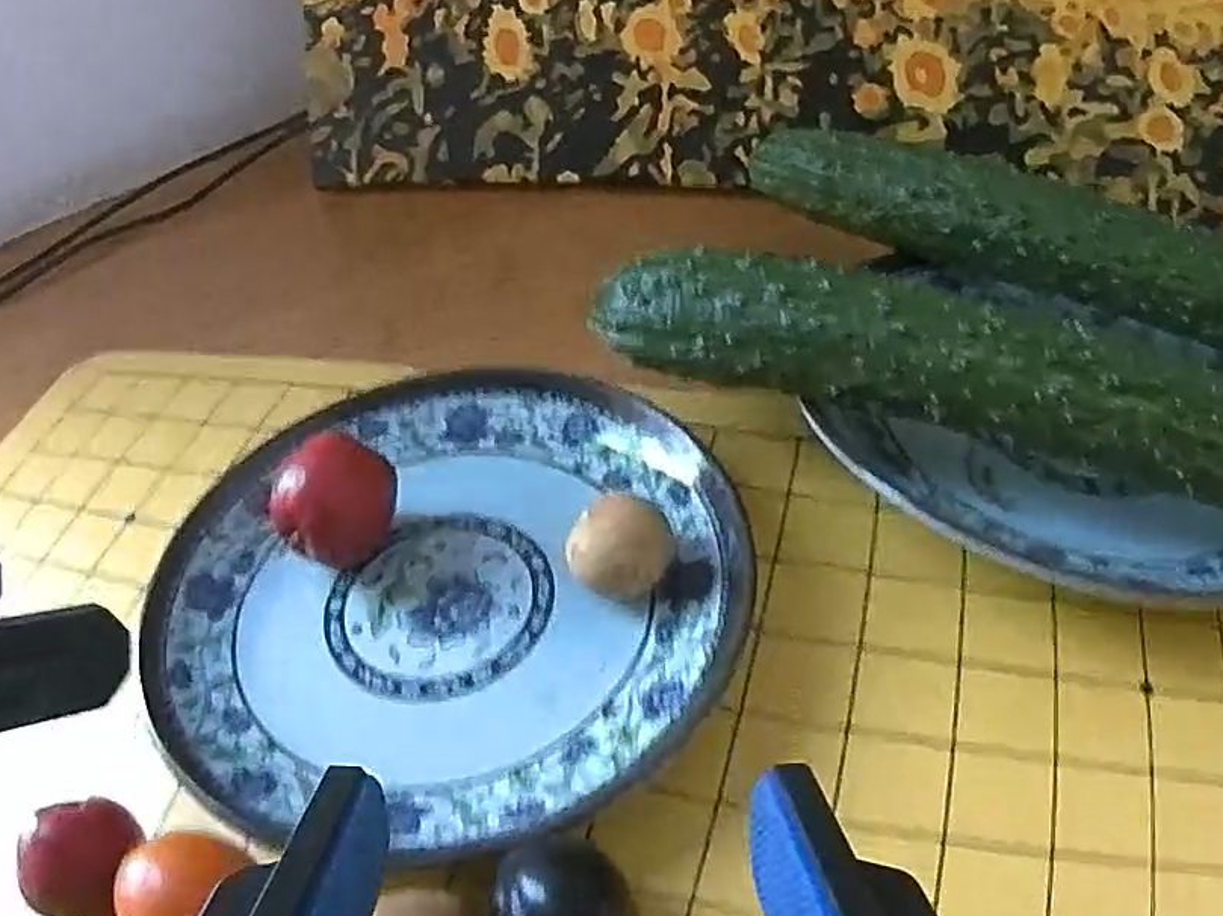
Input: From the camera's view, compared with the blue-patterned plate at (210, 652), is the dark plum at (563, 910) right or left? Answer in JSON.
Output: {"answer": "right"}
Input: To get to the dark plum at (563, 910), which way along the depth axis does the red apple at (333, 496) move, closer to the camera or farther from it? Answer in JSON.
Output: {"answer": "closer"}
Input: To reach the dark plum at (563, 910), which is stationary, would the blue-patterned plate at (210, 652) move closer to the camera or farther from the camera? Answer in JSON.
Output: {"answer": "closer"}
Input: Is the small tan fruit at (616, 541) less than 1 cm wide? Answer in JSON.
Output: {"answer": false}
